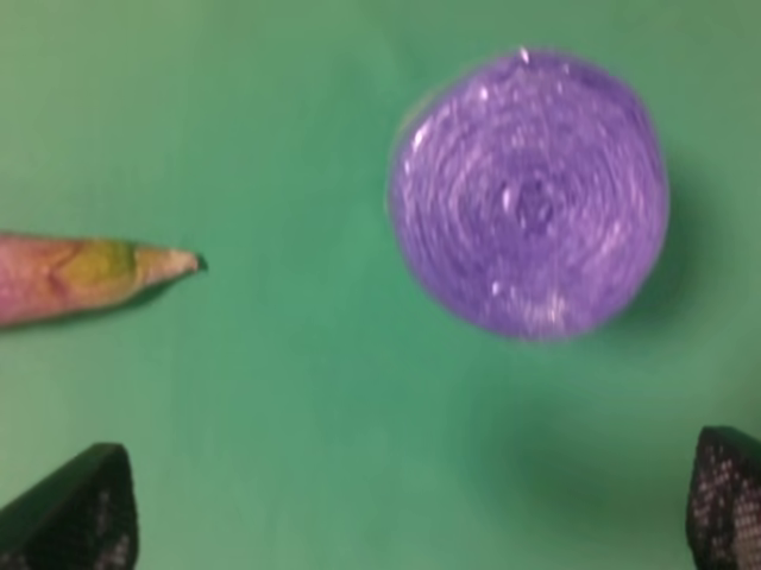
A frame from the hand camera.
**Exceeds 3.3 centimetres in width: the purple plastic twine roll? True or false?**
true

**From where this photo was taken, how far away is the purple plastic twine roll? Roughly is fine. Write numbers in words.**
sixteen centimetres

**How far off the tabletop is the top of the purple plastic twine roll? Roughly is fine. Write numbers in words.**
twelve centimetres

